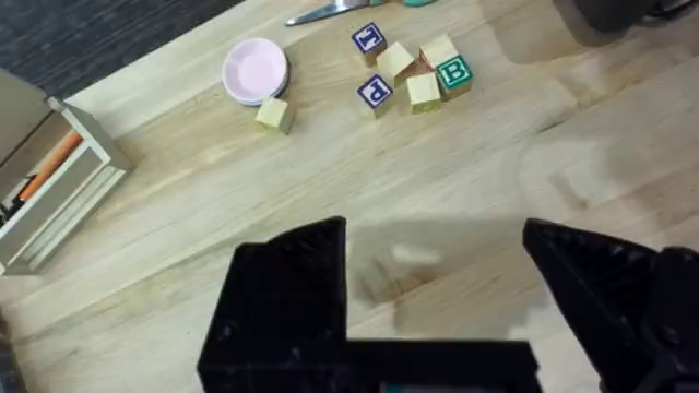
How far is pixel column 435, row 206 from where the picture was taken? Report lengths in millimetres. Reply in plain English.

Its depth is about 418mm.

Give the depth of pixel column 25, row 275 relative to the camera. Report lengths in millimetres. Reply in plain English.

About 483mm.

Pixel column 416, row 296 is how far from the camera? Report lengths in millimetres. Reply in plain English.

Roughly 406mm.

